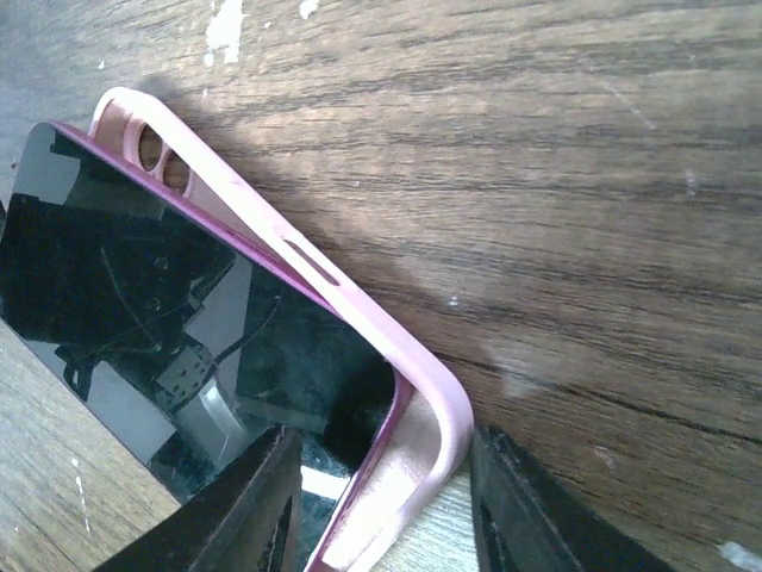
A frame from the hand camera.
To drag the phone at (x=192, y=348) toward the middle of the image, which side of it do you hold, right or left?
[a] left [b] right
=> b
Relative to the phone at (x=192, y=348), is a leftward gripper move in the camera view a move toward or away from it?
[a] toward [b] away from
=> a
